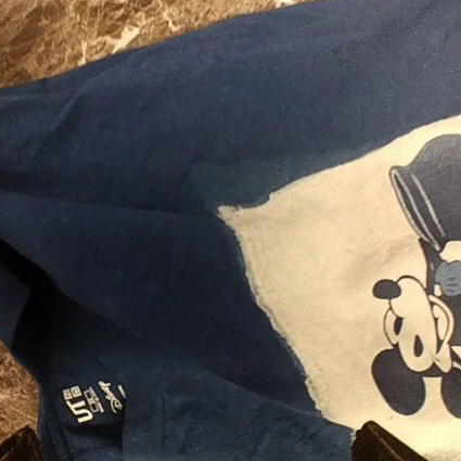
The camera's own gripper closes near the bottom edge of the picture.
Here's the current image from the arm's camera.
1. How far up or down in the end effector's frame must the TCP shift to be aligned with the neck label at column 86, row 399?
down 5.7 centimeters
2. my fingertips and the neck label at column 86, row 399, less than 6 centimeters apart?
no
